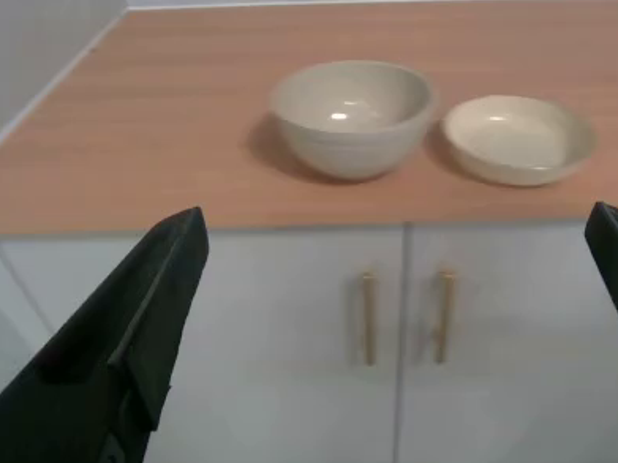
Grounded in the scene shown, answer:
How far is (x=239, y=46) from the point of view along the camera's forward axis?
2.392ft

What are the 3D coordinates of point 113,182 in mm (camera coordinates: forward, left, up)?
(484, 175, 44)

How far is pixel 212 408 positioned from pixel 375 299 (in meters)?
0.33

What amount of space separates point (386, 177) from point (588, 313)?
29.2cm

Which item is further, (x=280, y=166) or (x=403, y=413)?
(x=403, y=413)

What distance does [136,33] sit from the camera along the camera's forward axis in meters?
0.79

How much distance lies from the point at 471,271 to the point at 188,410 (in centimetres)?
44.7

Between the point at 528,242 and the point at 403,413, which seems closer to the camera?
the point at 528,242

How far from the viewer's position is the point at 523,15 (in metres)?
0.80

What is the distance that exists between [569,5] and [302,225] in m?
0.69

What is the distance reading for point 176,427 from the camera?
0.77 meters

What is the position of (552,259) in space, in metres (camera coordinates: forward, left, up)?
(0.485, -0.239, -0.028)

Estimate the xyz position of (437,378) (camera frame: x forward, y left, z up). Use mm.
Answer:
(651, -166, -191)

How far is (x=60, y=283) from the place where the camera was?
0.52 m

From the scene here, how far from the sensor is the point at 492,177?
1.469 ft

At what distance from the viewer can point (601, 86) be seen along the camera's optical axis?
0.59 meters

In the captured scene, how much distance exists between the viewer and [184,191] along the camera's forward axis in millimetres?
467

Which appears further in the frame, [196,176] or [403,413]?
[403,413]

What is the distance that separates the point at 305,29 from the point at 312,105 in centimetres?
33.9

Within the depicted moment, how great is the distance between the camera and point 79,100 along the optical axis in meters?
0.62

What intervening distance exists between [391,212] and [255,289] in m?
0.17
